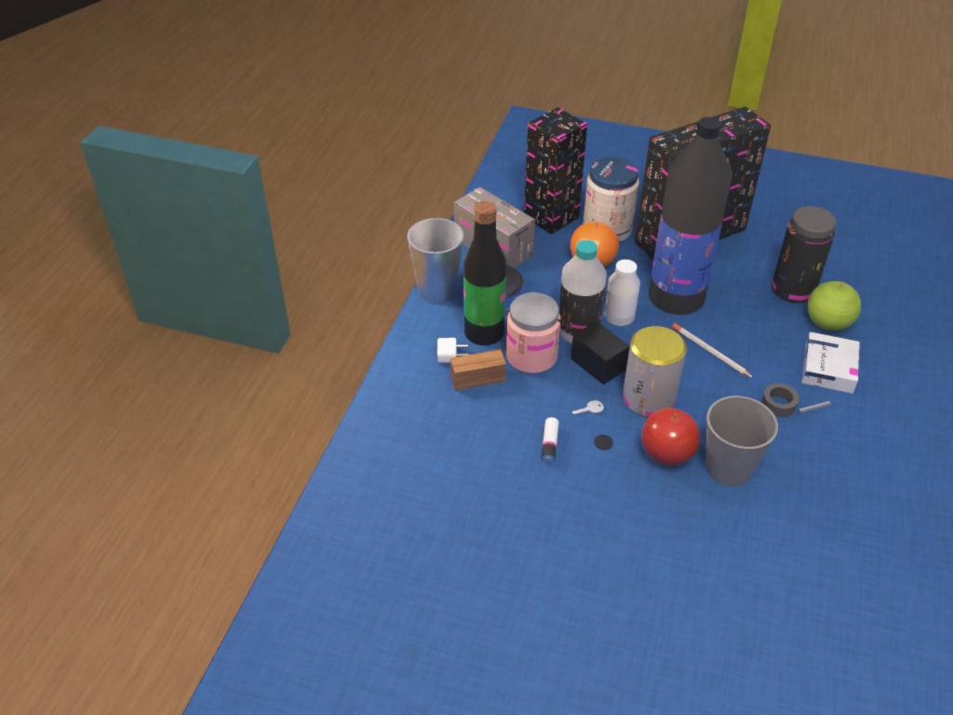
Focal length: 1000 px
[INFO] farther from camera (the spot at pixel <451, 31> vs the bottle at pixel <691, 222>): The spot at pixel <451, 31>
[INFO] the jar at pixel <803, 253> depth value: 4.8 feet
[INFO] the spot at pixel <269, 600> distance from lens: 3.9 feet
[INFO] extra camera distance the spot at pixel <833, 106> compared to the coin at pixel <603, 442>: 7.4 feet
